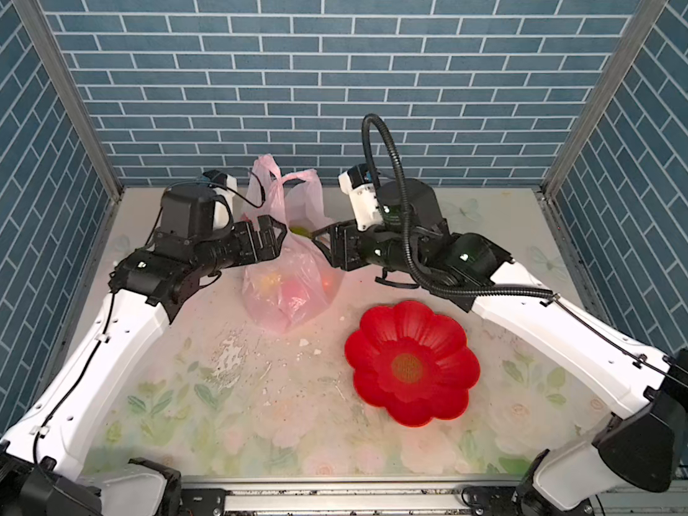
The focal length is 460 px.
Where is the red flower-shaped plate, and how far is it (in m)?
(415, 363), 0.923 m
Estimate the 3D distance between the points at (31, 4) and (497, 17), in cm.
90.6
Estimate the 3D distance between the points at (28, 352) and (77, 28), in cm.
65.5
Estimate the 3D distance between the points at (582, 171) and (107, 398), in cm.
115.7
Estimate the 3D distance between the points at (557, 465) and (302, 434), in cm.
42.1
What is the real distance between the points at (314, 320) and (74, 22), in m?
0.784
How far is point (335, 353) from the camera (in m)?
0.943
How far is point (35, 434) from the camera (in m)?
0.406
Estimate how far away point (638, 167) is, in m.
0.940
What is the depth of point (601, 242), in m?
1.070
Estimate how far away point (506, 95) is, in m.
1.055
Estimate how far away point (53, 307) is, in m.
0.996
